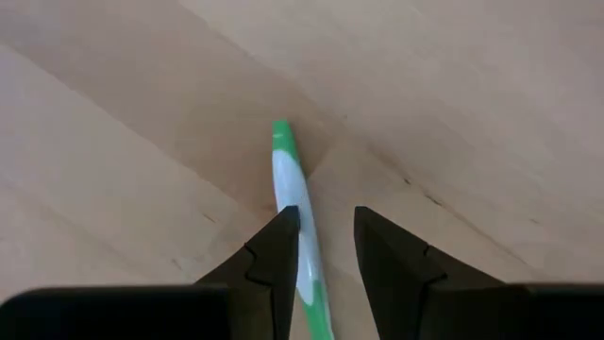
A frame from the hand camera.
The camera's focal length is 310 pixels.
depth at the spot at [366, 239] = 91 millimeters
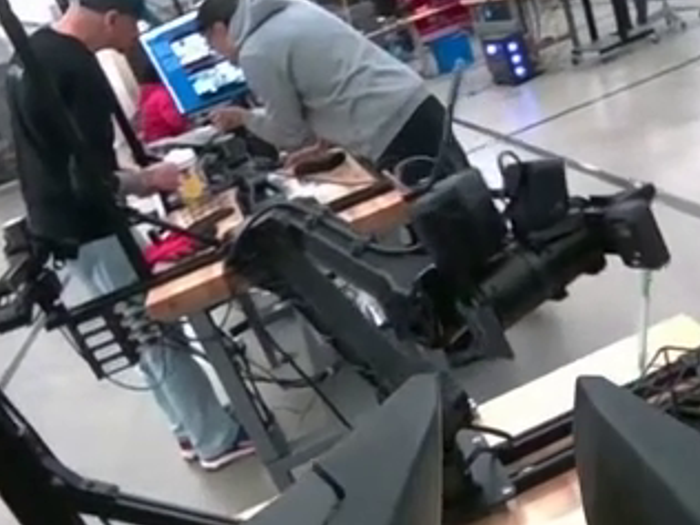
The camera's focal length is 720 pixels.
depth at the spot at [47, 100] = 1930 millimeters
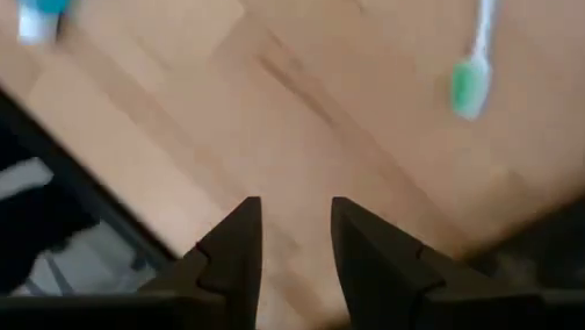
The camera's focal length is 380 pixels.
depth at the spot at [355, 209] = 97 millimeters
